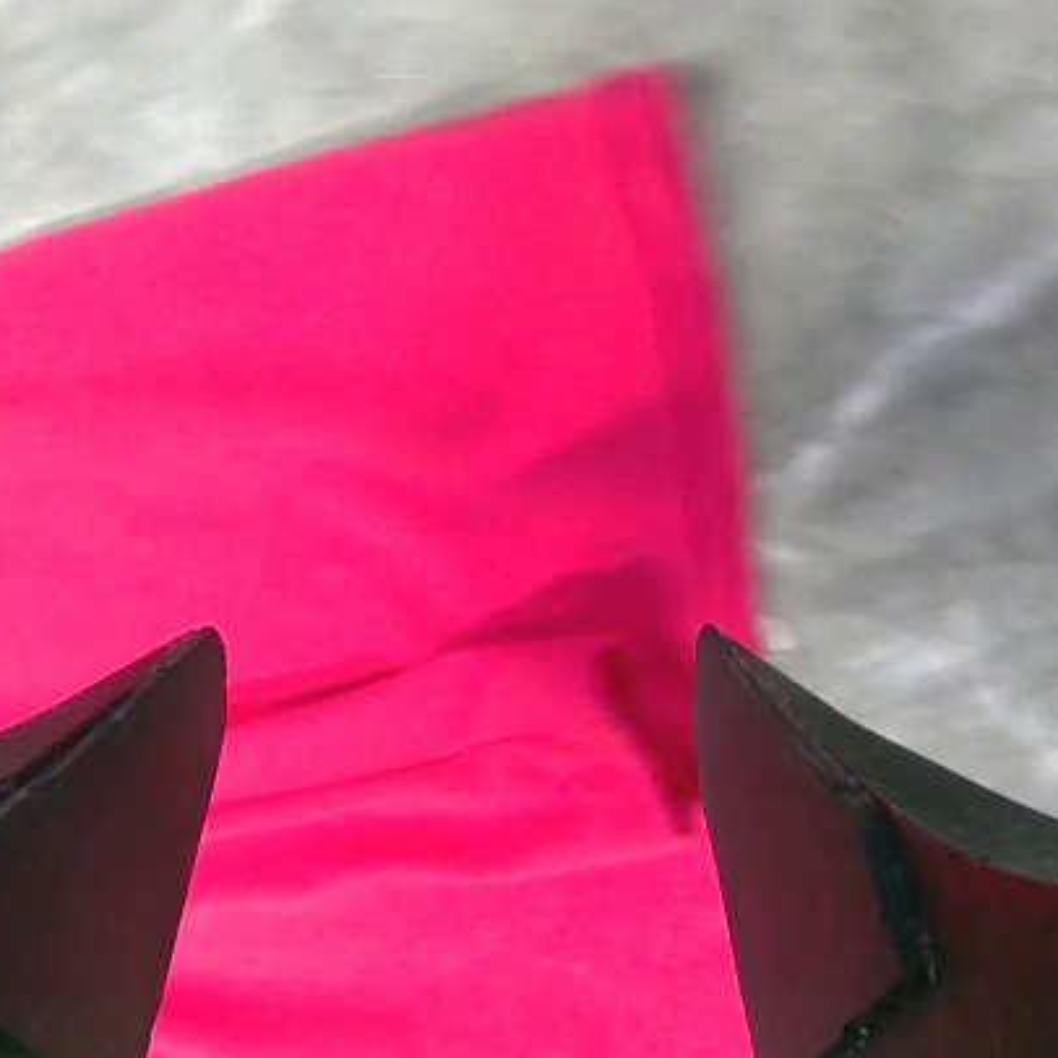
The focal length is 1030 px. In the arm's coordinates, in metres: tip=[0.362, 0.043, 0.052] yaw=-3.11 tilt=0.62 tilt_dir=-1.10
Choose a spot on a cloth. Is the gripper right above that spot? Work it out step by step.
Cloth: at (373, 407)
Where the gripper would land: (526, 566)
Gap right in the picture ≈ -0.028 m
Gap up in the picture ≈ 0.028 m
Picture right, in the arm's axes = (cos(yaw), sin(yaw)) = (cos(-3.11), sin(-3.11)) = (-1.000, -0.032)
Picture up, in the arm's axes = (-sin(yaw), cos(yaw)) = (0.032, -1.000)
Move = gap right × picture right + gap up × picture up = -0.028 × (-1.000, -0.032) + 0.028 × (0.032, -1.000) = (0.029, -0.027) m
Target = tip + move = (0.362, 0.043) + (0.029, -0.027) = (0.391, 0.016) m
Length of the move = √(0.029² + (-0.027)²) = 0.040 m
Lined up (within 0.02 m)? 0.040 ≥ 0.02, so no
